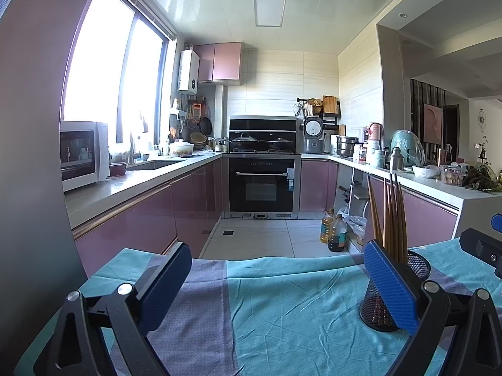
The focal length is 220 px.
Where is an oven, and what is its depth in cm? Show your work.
Position in the image: (264, 182)
Edges: (225, 185), (299, 186)
Size in pixels = √((299 - 225)² + (186 - 185)²) = 74 px
Actual size ≈ 87.6 cm
Distance from the camera = focal length × actual size / size in pixels = 220 × 87.6 / 74 = 260.4 cm
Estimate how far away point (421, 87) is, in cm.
274.8
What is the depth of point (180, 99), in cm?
222.2
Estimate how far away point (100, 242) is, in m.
0.42
